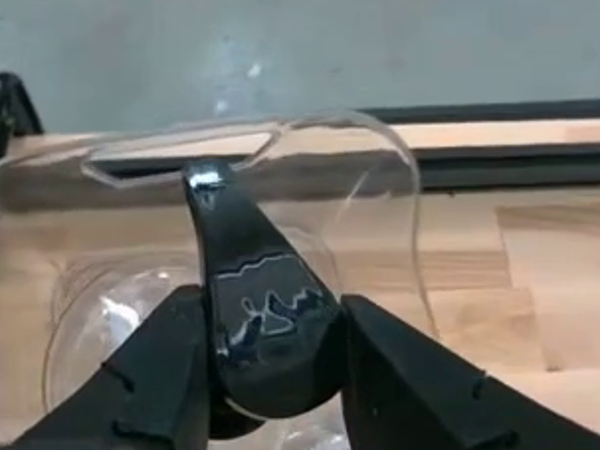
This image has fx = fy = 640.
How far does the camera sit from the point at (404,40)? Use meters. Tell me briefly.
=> 1.40 metres.
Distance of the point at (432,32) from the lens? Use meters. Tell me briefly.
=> 1.41 metres.
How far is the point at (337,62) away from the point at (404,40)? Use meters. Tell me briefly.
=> My estimate is 0.16 metres.
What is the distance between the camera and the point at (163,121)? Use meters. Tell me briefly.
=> The depth is 1.26 metres.
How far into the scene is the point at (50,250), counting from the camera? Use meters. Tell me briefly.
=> Estimated at 0.32 metres.
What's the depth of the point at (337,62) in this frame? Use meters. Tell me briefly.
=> Somewhere near 1.36 metres.
